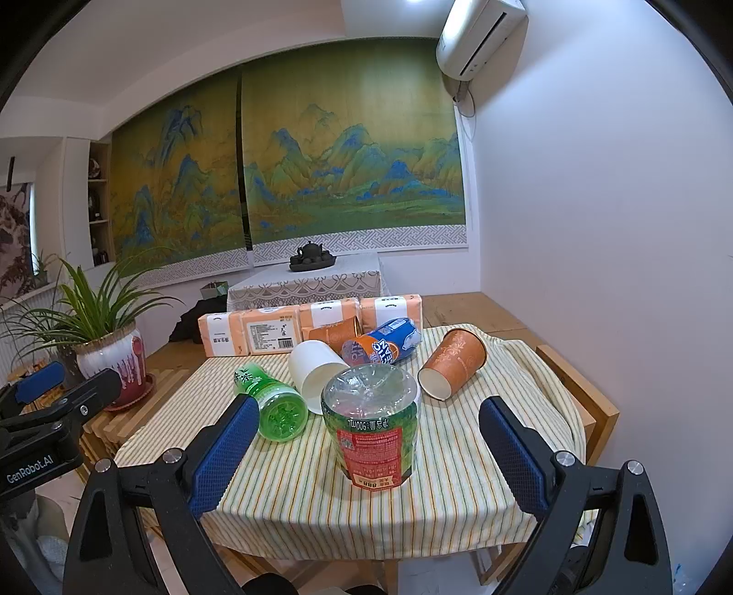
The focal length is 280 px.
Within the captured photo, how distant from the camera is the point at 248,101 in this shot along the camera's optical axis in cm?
145.0

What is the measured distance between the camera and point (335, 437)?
0.220m

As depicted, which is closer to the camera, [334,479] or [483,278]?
[334,479]

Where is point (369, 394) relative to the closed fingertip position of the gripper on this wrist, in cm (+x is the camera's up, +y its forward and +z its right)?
(-2.6, 9.3, 0.0)

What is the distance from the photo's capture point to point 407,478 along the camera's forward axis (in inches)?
9.54

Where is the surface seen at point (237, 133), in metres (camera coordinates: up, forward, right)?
(1.296, 1.529, -0.925)

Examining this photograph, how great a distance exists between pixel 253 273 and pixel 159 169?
127.0cm

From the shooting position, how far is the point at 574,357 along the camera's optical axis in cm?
89.8

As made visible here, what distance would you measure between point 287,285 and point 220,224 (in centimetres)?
103.6

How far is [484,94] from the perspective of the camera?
1.181 meters

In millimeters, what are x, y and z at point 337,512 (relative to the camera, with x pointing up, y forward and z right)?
(-175, 208, -27)

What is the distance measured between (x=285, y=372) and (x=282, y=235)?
1.554m

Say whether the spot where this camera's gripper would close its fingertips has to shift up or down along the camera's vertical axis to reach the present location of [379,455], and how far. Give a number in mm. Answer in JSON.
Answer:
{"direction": "down", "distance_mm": 77}

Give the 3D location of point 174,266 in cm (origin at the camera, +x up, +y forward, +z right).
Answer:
(40.2, 182.9, -152.6)

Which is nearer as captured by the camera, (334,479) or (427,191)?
(334,479)

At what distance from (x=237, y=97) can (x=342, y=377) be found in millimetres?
2235

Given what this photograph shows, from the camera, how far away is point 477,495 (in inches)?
8.15

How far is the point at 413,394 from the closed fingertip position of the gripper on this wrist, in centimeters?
10.0

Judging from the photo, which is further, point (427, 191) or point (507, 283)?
point (427, 191)

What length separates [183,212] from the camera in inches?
67.01

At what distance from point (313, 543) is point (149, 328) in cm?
263.7

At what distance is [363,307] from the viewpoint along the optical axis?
0.510 meters

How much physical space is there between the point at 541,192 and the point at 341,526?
1.311 m

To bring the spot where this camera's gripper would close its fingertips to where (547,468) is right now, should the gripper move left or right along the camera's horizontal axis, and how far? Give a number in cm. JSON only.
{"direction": "right", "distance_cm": 5.0}

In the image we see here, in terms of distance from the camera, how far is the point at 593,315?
764 mm
